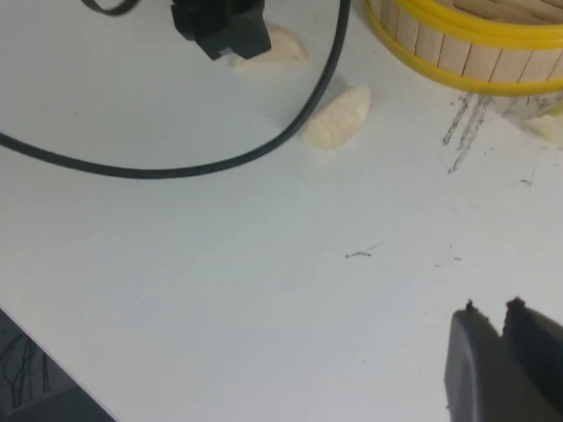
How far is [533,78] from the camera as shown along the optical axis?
0.362 m

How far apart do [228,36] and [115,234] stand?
0.176 m

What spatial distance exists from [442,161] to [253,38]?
158 millimetres

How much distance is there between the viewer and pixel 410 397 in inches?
12.71

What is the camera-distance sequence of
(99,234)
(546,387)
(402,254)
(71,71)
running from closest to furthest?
1. (546,387)
2. (402,254)
3. (99,234)
4. (71,71)

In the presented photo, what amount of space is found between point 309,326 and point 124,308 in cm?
13.1

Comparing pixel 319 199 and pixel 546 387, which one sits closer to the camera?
pixel 546 387

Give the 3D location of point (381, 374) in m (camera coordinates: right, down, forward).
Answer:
(0.062, 0.102, 0.330)

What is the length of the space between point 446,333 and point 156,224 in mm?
215

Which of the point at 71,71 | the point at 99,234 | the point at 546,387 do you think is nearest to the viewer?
the point at 546,387

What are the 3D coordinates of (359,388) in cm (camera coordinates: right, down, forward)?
(4.8, 11.0, 32.9)

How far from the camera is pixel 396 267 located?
352mm

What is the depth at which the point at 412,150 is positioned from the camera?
1.246 ft

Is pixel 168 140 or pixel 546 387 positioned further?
pixel 168 140

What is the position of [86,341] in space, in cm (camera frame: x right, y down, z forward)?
(-13.5, 9.1, 37.0)

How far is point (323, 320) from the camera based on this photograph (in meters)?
0.347

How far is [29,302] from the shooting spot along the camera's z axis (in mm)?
388

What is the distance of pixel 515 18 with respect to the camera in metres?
0.351

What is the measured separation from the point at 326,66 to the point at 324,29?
3.5 centimetres

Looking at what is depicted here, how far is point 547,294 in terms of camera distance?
33.1cm

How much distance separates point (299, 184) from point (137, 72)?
0.566ft

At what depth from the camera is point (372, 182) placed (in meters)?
0.376

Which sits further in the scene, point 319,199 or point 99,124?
point 99,124
